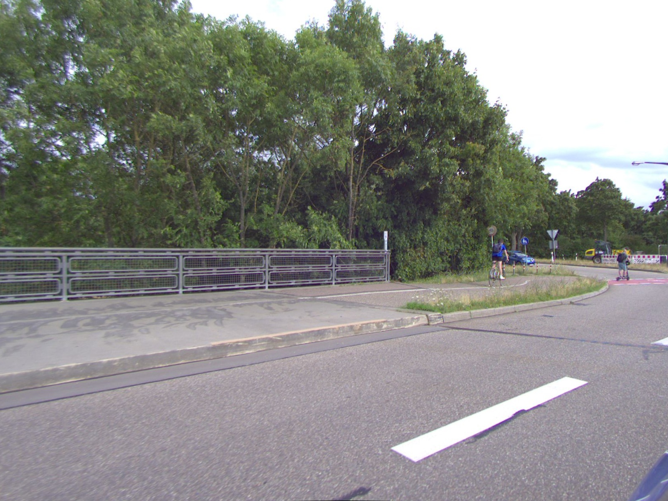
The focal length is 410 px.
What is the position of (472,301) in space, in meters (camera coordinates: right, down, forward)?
(3.19, 1.13, 9.48)

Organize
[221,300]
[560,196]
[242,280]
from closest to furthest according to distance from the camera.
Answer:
1. [221,300]
2. [242,280]
3. [560,196]

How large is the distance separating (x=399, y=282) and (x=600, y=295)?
7034 mm

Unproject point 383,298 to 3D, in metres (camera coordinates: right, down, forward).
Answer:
(1.15, 1.08, 9.68)

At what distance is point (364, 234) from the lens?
1495 cm

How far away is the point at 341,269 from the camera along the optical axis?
1550 cm

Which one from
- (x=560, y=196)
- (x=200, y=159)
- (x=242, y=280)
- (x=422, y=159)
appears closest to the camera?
(x=242, y=280)

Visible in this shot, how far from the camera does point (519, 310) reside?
9848 mm

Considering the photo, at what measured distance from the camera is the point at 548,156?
52.0 metres

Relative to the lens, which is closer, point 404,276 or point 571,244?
point 404,276

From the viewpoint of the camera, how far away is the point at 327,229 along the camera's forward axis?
1324cm

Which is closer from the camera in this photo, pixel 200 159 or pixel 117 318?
pixel 117 318

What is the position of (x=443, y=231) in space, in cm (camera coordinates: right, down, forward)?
(440, -74, 1652)

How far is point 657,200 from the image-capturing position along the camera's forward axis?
6159cm

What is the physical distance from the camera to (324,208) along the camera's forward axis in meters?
15.8

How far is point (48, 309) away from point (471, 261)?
16.9 meters

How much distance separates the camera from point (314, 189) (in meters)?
16.1

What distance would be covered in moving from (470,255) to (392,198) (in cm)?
747

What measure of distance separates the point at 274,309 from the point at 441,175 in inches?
369

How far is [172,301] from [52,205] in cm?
356

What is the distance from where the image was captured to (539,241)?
63.5 metres

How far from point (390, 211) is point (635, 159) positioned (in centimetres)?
2666

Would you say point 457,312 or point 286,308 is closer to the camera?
point 286,308
